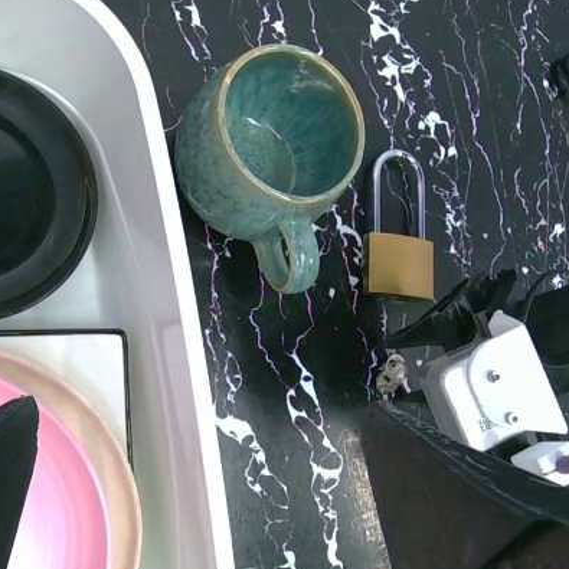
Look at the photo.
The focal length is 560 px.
Would at least one of these be false in the camera view: 'the teal mug at (268,149) is right of the gripper', 'the gripper is left of the teal mug at (268,149)'? no
To crop this photo so the teal mug at (268,149) stays in but the yellow padlock at (396,258) is cut off, which side should I trim from, left or right? right
After mirroring the image left-to-right, is the yellow padlock at (396,258) on the right or left side? left
